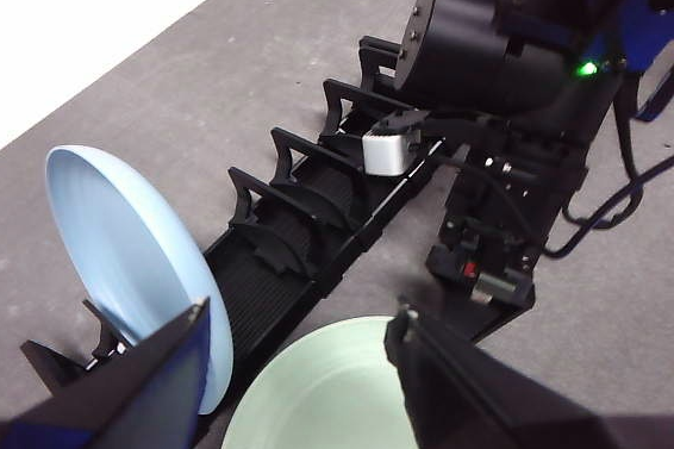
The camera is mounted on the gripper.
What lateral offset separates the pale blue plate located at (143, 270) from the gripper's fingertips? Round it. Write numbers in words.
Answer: Left twelve centimetres.
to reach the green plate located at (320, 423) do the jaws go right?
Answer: Yes.
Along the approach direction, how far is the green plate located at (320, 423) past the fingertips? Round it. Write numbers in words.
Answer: Nineteen centimetres.
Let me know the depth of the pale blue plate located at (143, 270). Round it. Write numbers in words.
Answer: Forty centimetres.
